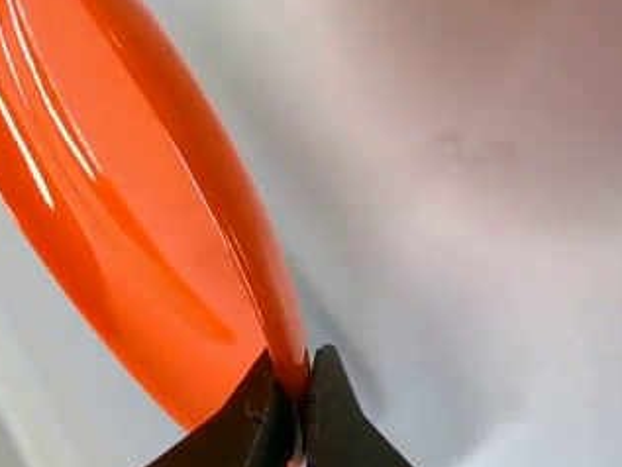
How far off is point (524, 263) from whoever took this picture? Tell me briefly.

Relative to the camera, point (524, 263) sits at a depth of 22.0 cm.

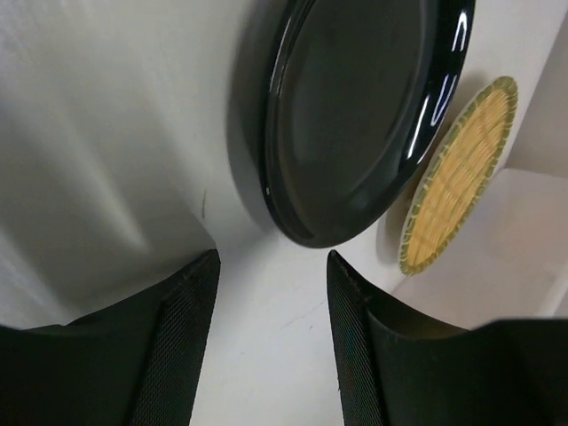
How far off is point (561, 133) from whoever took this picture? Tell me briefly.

Relative to the camera, point (561, 133) sits at a depth of 46.0 cm.

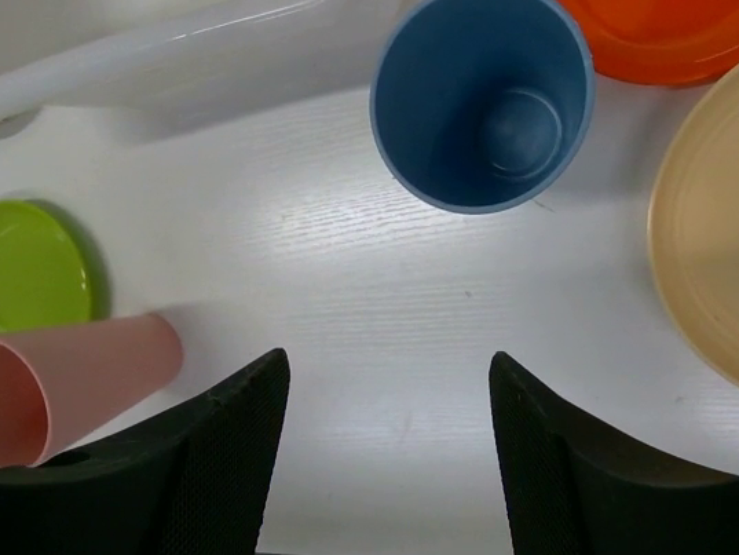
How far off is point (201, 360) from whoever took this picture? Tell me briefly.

Relative to the camera, point (201, 360) sits at a depth of 43.5 cm.

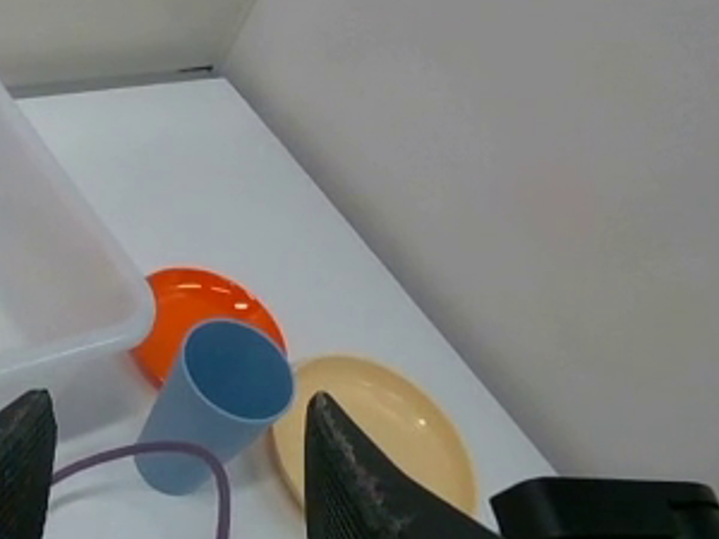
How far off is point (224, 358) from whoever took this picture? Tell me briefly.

Relative to the camera, point (224, 358) sits at a depth of 67.9 cm.

